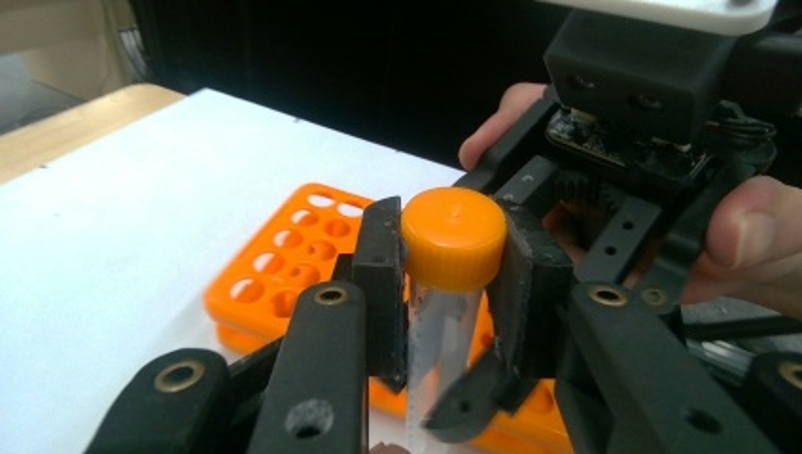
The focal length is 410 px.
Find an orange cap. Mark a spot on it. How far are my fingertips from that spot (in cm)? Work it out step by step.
Where the fingertips would meet: at (436, 234), depth ≈ 11.2 cm
Orange cap: at (453, 218), depth ≈ 9.4 cm
Ahead = object depth − fingertip depth = 9.4 − 11.2 = -1.8 cm
Right of the fingertips ≈ 0.2 cm
Down from the fingertips ≈ -0.4 cm
Distance = √(ahead² + right² + down²) = √((-1.8)² + 0.2² + (-0.4)²) = 1.9 cm
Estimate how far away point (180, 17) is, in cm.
117.9
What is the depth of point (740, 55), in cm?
9.4
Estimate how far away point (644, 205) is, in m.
0.120
